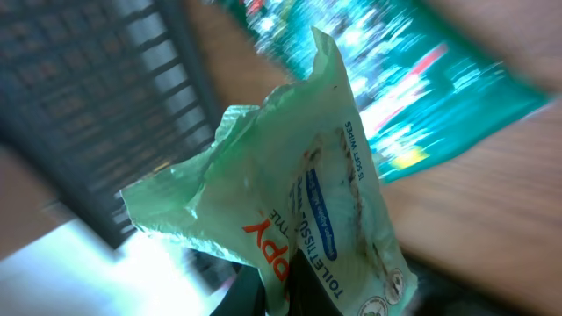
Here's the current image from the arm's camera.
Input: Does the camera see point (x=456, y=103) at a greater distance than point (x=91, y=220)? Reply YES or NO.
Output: NO
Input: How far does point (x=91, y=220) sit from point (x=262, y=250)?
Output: 41.0 cm
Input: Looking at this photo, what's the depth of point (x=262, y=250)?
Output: 7.1 cm
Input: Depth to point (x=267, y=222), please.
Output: 7.5 cm
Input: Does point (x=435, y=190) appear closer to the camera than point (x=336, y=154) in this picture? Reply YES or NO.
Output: NO
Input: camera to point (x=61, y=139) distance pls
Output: 34.3 cm
